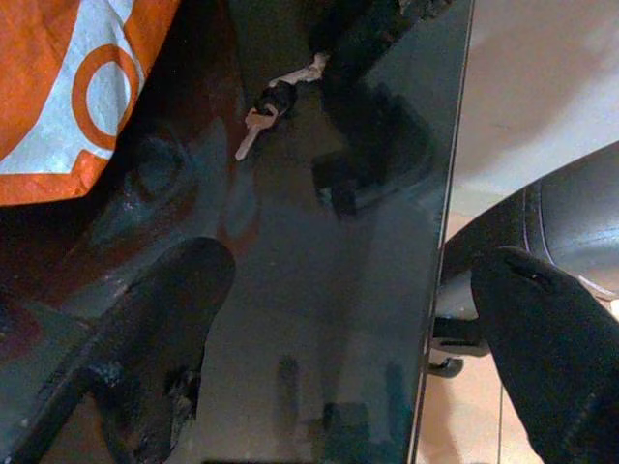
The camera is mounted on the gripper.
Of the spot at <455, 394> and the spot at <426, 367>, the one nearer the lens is the spot at <426, 367>.
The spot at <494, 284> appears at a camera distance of 9.1 cm.
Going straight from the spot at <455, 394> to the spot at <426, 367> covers 81.8 cm.
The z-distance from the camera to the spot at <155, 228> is 23.9 cm.
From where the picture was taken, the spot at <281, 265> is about 22.4 cm away.
